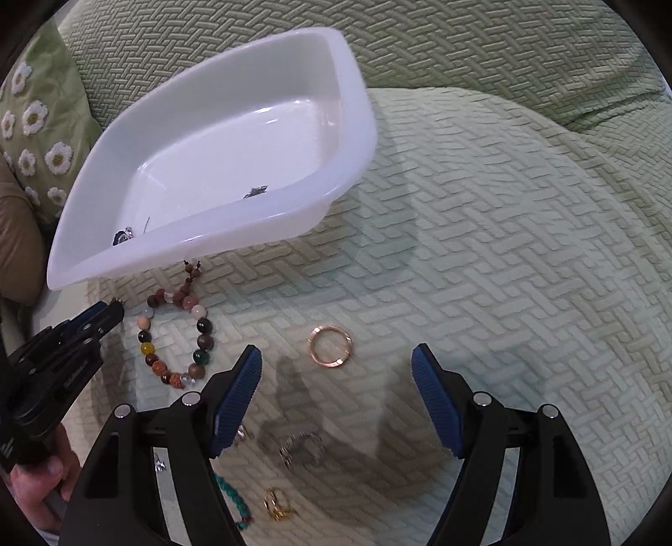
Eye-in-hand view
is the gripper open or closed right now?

Open

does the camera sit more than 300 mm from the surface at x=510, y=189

No.

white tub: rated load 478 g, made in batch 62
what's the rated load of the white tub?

The white tub's rated load is 478 g.

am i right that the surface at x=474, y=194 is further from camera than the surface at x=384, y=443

Yes.

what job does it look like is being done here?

Picking up jewelry, probably to sort into a container

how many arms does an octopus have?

Eight

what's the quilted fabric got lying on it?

Some jewelry and a white tub

